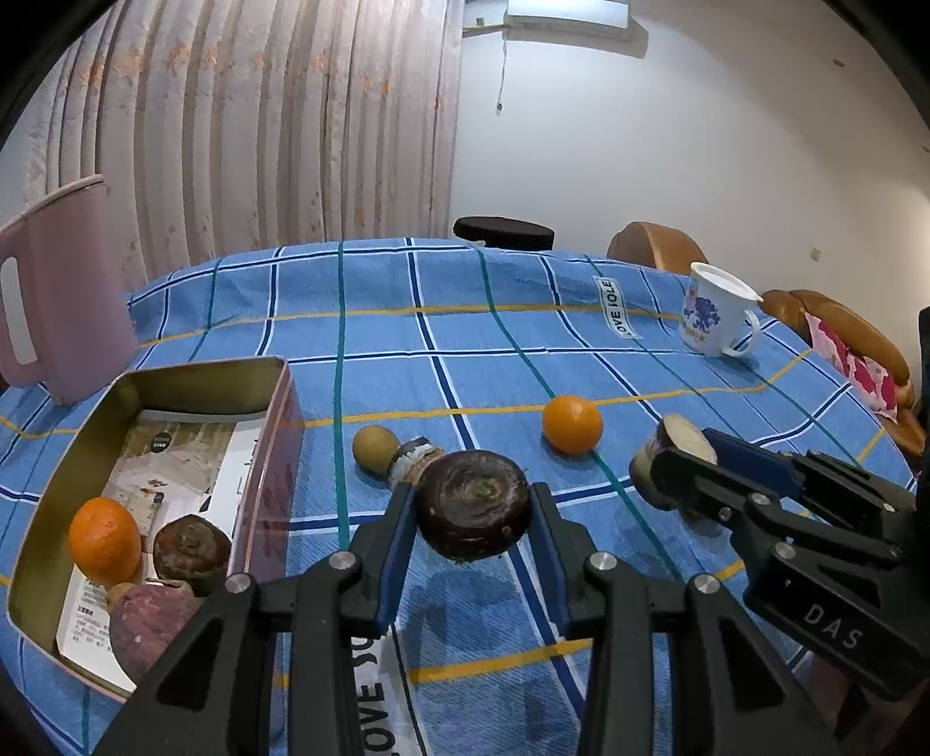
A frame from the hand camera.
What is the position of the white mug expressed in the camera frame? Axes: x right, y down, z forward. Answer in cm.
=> [28.9, -11.6, 32.7]
